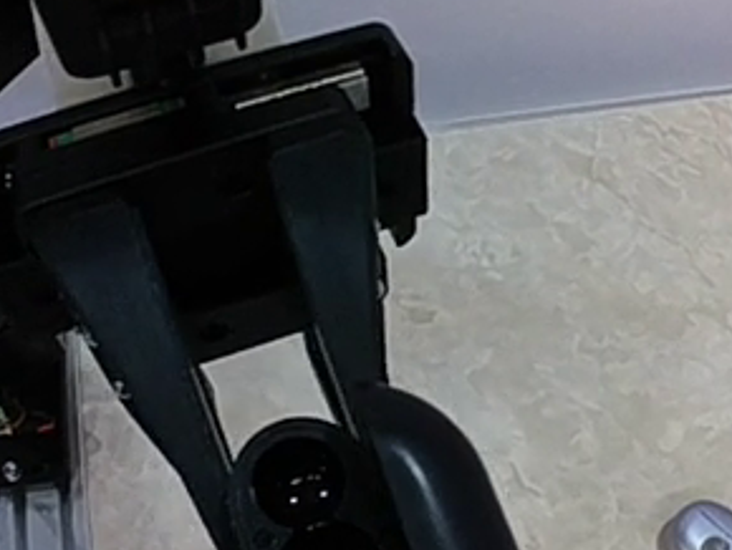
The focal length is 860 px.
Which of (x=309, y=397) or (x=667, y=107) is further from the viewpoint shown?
(x=667, y=107)

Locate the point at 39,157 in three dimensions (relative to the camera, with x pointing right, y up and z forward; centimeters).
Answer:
(-6.6, 2.2, 16.4)

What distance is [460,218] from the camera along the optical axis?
2.119ft

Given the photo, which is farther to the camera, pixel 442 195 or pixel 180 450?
pixel 442 195

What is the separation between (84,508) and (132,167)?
1.298ft

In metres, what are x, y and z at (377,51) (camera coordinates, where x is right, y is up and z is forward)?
(0.002, 0.049, 0.184)

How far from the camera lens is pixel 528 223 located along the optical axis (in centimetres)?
64.4

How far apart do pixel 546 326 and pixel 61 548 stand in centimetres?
34.9

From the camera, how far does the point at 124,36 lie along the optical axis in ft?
0.423

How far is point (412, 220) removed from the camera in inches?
8.52

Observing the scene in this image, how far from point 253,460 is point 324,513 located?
13 mm

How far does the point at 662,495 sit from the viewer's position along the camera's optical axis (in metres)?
0.503

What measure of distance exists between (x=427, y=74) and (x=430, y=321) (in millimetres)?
242

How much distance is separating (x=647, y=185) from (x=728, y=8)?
8.60 inches

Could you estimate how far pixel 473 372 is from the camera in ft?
1.846

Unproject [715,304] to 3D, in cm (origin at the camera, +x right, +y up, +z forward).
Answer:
(25.5, -2.4, 59.5)

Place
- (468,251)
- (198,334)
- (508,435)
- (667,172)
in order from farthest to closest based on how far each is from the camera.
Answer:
(667,172) → (468,251) → (508,435) → (198,334)

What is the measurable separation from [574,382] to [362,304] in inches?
17.07

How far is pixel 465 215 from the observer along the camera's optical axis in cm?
64.8

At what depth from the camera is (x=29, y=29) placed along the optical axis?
9.95 inches

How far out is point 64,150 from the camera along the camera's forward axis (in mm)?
165

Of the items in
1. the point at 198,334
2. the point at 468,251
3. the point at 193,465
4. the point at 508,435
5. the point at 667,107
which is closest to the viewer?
the point at 193,465

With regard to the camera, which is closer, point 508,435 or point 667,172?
point 508,435
